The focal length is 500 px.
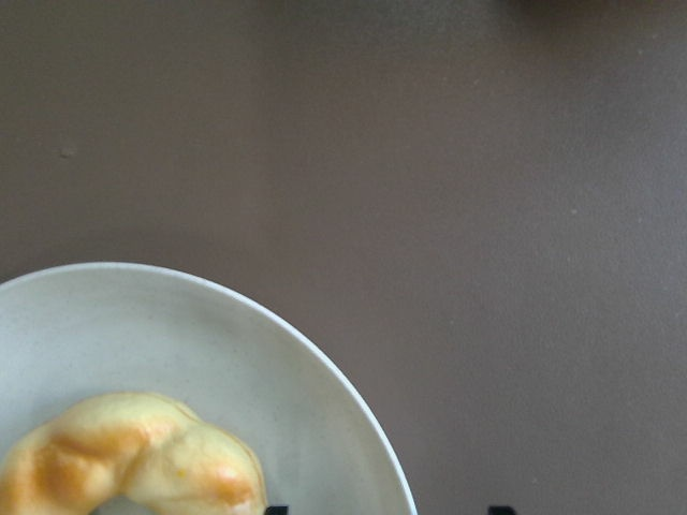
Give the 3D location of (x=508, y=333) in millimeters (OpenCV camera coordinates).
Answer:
(56, 27, 171)

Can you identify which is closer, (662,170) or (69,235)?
(662,170)

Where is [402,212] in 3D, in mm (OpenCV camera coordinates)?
(20, -15, 173)

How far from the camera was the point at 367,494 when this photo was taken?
16.7 centimetres

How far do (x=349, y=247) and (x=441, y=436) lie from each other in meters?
0.07

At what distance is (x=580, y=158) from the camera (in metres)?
0.17

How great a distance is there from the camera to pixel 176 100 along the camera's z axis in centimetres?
18.3

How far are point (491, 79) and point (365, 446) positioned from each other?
133mm

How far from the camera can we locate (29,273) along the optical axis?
0.19 meters

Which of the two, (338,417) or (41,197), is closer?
(338,417)

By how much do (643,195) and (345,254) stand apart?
0.10 metres

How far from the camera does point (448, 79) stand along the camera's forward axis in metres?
0.17

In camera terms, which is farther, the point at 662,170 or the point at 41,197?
the point at 41,197

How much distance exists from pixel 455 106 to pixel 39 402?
186mm

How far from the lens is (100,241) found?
0.19 m

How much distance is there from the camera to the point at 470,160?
172 mm

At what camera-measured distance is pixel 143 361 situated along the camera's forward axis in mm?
181

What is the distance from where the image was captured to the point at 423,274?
0.17m

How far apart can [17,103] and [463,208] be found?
17.2 centimetres

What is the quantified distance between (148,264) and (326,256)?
6.7 centimetres

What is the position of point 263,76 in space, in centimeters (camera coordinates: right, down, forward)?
(-2.9, -6.5, 17.9)
